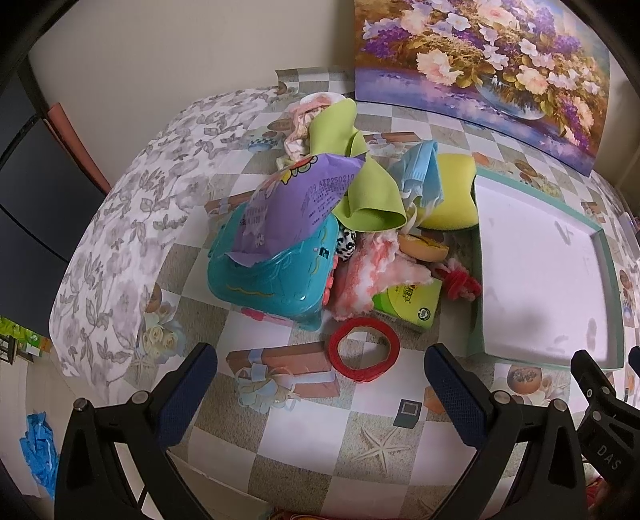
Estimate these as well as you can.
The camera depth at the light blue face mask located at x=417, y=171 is 20.3 centimeters.
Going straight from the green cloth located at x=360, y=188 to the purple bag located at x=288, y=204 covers 7.2 centimeters.
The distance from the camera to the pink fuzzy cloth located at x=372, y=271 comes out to 18.1 centimeters.
